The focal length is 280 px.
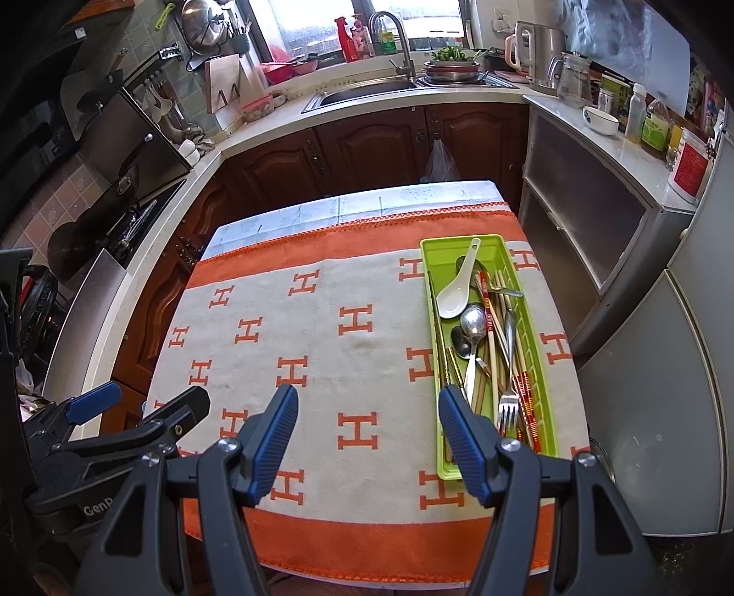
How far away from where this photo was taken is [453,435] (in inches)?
3.97

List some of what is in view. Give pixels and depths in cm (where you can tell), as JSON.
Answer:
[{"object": "white ceramic spoon", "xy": [453, 293], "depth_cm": 35.1}, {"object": "grey cabinet", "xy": [587, 229], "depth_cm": 55.4}, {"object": "fork", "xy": [508, 405], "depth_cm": 25.5}, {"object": "sink", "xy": [367, 91]}, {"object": "long green plastic tray", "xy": [428, 293], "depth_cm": 31.9}]

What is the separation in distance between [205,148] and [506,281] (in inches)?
44.36

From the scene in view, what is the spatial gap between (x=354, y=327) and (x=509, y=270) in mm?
217

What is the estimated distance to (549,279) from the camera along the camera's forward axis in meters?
0.85

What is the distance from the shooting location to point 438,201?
49.2cm

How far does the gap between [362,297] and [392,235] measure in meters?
0.13

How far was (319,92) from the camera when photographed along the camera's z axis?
0.98 m

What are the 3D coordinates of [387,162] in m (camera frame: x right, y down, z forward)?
(0.069, -0.540, 0.878)

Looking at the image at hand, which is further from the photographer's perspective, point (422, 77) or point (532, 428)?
point (422, 77)

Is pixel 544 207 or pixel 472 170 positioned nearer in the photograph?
pixel 544 207

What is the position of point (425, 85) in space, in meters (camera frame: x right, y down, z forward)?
(0.216, -0.859, 0.767)

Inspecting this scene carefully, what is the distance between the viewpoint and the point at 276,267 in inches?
18.64

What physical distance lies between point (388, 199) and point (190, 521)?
2.138 feet

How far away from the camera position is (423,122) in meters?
0.75

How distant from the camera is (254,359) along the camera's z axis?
0.38 metres

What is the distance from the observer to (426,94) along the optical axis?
0.66 metres

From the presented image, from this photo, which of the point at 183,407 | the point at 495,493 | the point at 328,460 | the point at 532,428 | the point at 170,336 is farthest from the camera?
the point at 170,336
